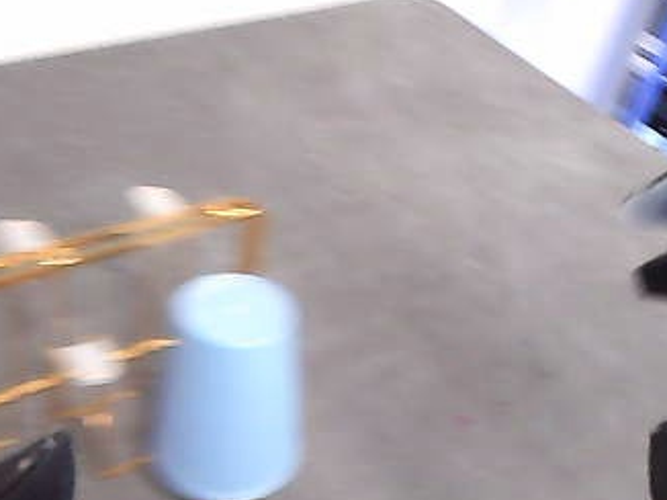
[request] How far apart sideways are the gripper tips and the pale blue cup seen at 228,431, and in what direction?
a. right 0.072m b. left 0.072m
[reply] b.
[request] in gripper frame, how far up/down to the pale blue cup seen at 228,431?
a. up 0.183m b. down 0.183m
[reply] b.
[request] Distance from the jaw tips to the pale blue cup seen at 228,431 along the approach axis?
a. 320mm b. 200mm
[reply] a.
